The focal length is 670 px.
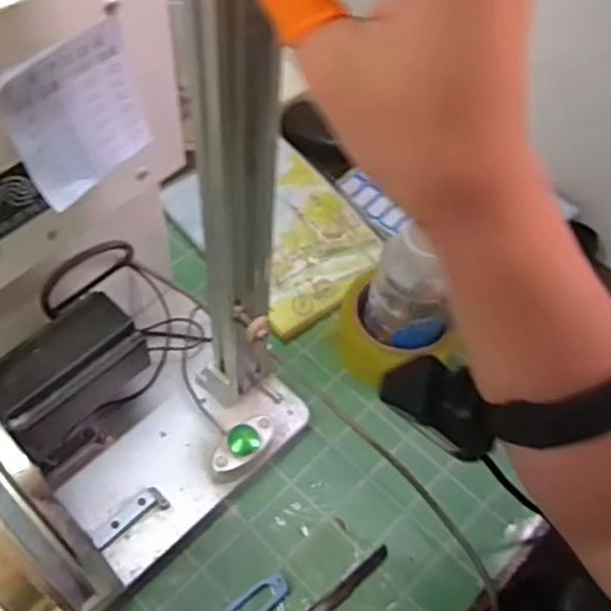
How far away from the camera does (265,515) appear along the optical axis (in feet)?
1.687

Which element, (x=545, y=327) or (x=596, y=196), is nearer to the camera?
(x=545, y=327)

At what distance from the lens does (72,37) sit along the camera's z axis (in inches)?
12.64

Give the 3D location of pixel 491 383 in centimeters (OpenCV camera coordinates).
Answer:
(8.6, 3.8, 32.9)

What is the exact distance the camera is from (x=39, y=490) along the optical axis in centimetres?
31.2

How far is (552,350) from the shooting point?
0.293 meters

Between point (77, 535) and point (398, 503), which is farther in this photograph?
point (398, 503)

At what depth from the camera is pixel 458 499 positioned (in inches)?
21.06

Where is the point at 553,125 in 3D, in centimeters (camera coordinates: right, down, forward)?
(22.1, -16.1, 65.5)

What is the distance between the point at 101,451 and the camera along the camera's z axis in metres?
0.507

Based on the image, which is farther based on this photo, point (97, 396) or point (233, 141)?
point (97, 396)

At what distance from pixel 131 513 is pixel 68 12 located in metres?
0.335

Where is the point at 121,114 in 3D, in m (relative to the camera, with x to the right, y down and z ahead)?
(-0.101, -0.103, 0.364)

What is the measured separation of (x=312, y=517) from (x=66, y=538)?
23.4cm

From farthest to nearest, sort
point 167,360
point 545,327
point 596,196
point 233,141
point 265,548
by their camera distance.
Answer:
point 596,196
point 167,360
point 265,548
point 233,141
point 545,327

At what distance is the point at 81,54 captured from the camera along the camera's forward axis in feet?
1.086

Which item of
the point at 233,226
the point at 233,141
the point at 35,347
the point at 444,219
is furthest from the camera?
the point at 35,347

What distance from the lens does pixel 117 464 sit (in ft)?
1.650

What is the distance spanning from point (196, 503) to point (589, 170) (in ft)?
1.493

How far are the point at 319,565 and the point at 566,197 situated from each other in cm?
41.5

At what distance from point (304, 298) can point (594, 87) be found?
0.988 feet

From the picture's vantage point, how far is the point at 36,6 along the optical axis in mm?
297

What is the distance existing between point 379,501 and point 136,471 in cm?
19.0
